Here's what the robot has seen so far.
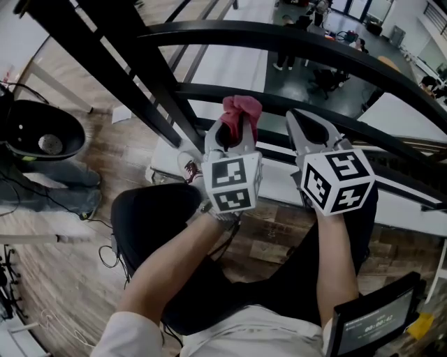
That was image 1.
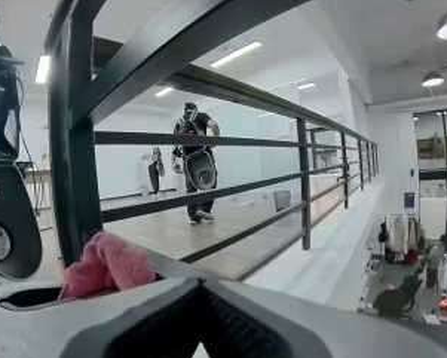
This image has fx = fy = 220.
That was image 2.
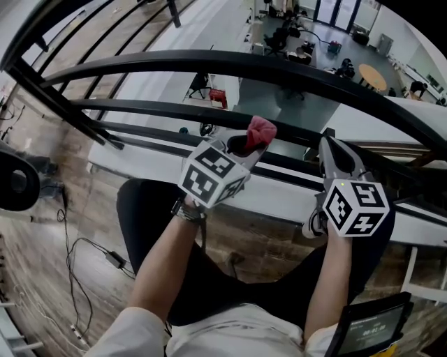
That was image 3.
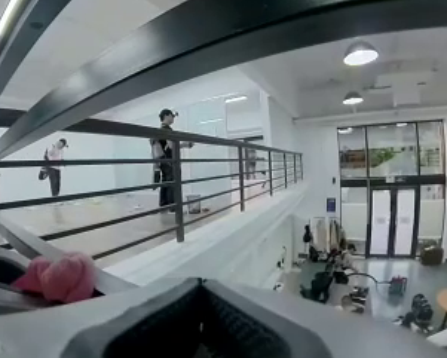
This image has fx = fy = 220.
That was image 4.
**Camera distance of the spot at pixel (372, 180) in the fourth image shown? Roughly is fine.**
6.3 m.

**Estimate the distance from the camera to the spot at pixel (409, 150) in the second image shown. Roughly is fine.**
5.3 m.

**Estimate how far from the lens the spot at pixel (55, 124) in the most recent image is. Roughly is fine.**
0.2 m.

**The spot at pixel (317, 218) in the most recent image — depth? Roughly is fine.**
6.8 m.

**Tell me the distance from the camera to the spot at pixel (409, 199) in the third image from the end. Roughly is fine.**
5.4 m.

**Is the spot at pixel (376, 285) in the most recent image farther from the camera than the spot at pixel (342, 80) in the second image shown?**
Yes.

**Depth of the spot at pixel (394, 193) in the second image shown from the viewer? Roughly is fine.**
5.6 m.

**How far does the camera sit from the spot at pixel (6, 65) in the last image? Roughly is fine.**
0.3 m.

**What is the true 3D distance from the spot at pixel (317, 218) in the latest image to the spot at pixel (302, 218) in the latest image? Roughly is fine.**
0.5 m.

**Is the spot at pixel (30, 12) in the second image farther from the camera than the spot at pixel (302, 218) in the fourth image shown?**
No.

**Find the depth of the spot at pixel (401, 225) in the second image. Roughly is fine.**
5.4 m.

